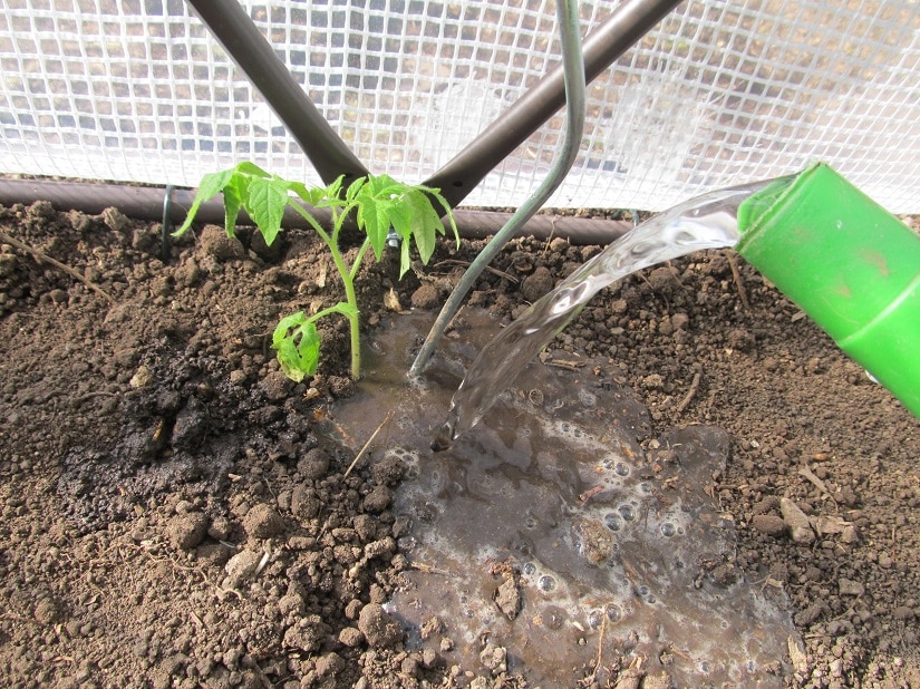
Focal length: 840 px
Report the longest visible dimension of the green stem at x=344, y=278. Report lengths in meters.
0.135
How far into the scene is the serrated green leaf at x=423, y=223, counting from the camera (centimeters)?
61.9
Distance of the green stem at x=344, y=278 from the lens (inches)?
26.0
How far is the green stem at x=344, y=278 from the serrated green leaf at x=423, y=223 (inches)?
3.3
